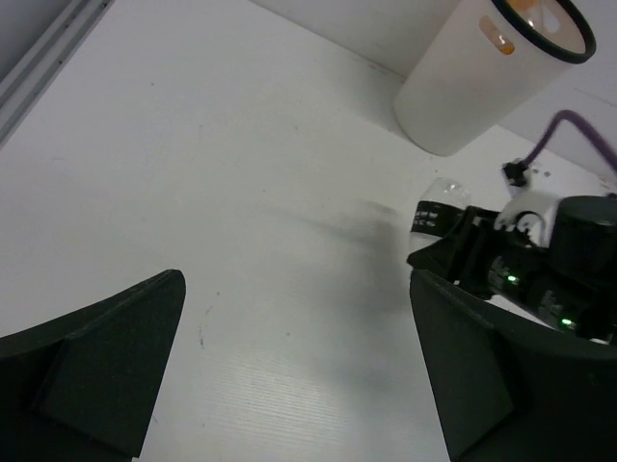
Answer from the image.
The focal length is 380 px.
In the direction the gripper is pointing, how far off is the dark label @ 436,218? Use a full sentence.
Measured along the approach axis, the fingertips are short of the dark label @ 436,218 by 20.0 centimeters.
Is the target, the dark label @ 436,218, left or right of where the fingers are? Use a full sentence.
To grasp the dark label @ 436,218, the jaws have to slide right.
